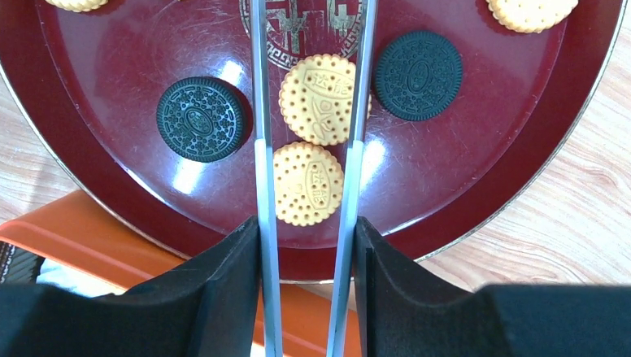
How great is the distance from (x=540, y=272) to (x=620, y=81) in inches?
4.94

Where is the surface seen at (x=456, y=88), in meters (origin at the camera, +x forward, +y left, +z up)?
(0.182, -0.074, 0.048)

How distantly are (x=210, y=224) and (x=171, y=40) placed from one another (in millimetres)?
106

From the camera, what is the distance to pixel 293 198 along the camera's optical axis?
19.9cm

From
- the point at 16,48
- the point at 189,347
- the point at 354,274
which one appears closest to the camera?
the point at 189,347

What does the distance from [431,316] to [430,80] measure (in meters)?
0.16

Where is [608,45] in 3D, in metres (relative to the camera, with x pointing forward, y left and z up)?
(0.166, -0.143, 0.065)

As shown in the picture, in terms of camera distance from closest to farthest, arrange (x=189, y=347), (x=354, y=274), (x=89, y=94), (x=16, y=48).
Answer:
(x=189, y=347), (x=354, y=274), (x=16, y=48), (x=89, y=94)

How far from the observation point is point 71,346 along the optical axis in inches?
1.54

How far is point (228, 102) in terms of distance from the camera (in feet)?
0.60

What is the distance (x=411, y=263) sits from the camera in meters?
0.09

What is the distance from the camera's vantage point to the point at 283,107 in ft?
0.61

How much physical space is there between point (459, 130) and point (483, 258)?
0.09m

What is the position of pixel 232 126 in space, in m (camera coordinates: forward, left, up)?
(0.186, 0.044, 0.028)

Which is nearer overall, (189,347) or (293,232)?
(189,347)

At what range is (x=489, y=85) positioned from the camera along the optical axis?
0.639 ft

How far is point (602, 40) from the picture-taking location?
16.8cm

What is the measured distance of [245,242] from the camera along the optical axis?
0.11 meters

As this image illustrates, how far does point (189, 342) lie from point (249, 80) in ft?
0.51

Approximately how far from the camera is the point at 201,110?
0.607ft

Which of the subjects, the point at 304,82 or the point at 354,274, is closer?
the point at 354,274

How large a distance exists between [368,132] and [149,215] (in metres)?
0.13
